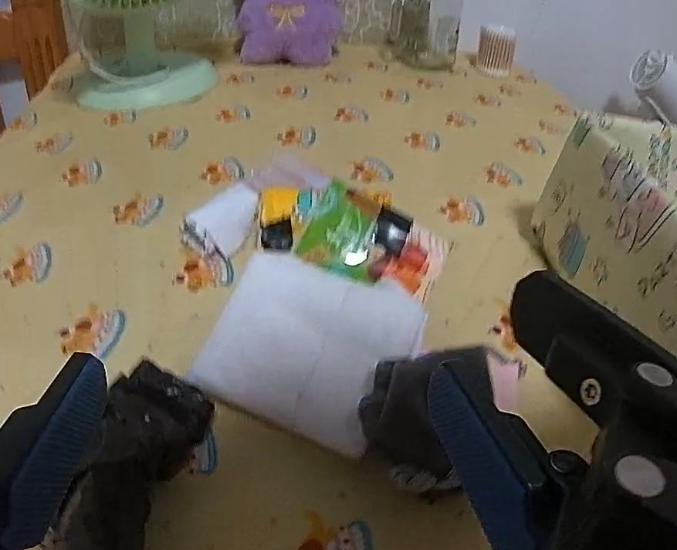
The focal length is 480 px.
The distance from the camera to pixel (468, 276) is 29.2 cm.
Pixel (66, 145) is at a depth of 37.9 cm.
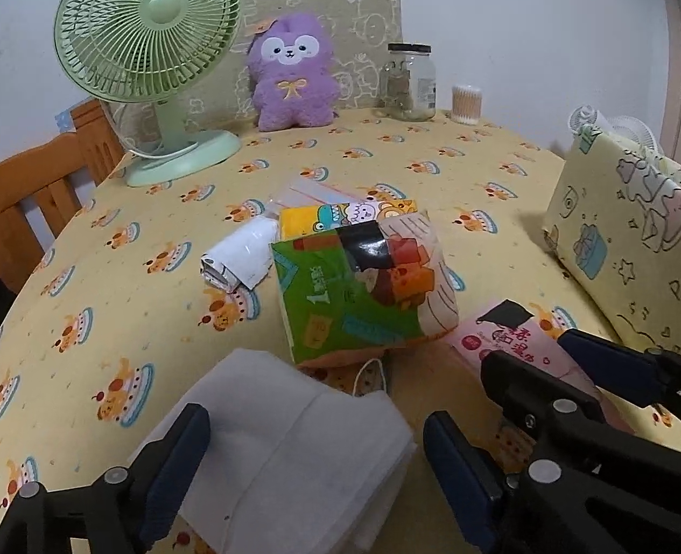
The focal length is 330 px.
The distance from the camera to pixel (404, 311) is 13.0 cm.
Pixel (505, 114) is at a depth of 65.6 cm.
